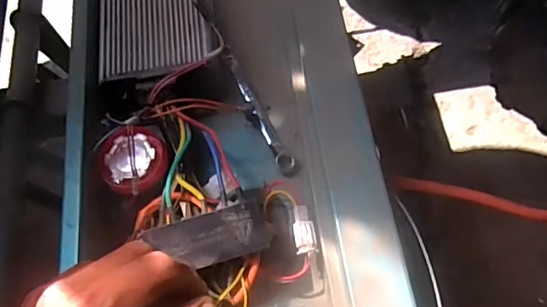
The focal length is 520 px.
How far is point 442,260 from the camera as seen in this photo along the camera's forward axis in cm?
68.7

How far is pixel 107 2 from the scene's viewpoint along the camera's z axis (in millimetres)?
452

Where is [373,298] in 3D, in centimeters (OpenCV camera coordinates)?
(6.2, 9.0, 32.3)

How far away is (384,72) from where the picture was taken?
2.514 feet

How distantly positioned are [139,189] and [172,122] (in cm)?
6.0

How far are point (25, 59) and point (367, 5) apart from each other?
0.620 metres

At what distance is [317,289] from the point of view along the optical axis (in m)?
0.377

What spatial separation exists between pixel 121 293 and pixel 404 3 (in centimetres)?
80.5

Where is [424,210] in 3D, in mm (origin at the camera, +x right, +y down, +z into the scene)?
(200, 76, 685)

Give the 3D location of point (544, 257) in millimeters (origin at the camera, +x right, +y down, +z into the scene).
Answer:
(332, 128, 634)

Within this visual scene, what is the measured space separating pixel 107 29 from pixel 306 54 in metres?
0.171

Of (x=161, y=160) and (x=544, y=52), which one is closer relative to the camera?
(x=161, y=160)

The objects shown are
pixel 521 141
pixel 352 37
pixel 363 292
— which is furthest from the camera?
pixel 352 37

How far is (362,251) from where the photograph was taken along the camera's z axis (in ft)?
1.101

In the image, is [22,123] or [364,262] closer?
[364,262]

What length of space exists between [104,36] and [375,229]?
0.895 ft

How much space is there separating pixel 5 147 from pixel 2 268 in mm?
101

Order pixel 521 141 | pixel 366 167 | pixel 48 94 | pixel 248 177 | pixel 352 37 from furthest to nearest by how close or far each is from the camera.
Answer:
pixel 352 37 → pixel 521 141 → pixel 48 94 → pixel 248 177 → pixel 366 167

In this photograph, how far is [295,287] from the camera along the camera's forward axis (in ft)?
1.251

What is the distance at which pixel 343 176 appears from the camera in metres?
0.361

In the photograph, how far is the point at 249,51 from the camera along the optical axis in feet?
1.693

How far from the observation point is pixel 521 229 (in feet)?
2.116

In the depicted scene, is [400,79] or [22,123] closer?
[22,123]
